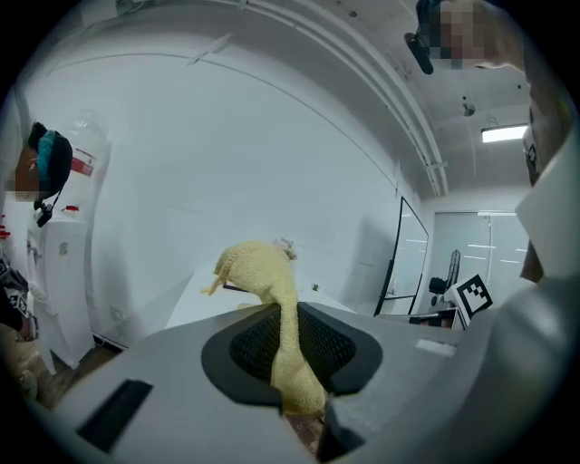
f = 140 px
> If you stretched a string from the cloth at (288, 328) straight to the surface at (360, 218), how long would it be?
129.5cm
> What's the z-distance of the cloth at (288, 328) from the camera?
9.7cm
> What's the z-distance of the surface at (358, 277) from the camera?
122.0cm
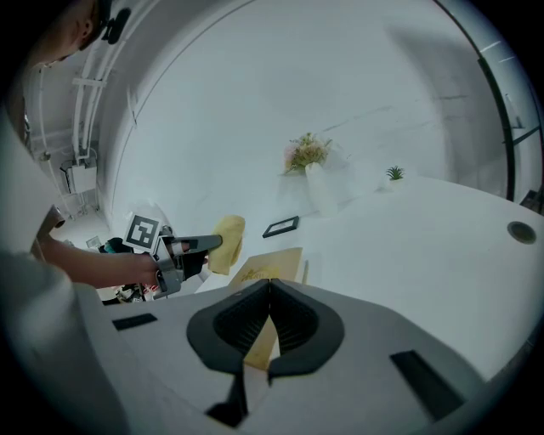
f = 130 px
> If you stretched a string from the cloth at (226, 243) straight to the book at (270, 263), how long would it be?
11.3cm
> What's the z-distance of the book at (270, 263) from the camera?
26.1cm
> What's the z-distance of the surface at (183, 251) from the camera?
21.3cm
